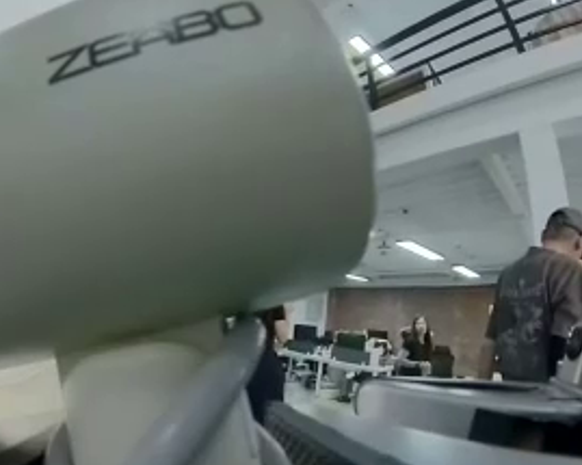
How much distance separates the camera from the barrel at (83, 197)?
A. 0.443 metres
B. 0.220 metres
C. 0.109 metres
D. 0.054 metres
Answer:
D
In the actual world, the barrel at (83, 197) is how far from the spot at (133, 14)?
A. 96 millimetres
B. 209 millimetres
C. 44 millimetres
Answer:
C
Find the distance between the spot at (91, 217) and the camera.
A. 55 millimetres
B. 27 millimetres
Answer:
A
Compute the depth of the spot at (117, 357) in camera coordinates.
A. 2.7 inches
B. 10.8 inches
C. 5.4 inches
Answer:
A
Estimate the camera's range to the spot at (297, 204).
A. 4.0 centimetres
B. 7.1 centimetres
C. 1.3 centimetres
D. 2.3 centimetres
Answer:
B
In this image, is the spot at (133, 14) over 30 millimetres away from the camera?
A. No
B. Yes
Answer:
B
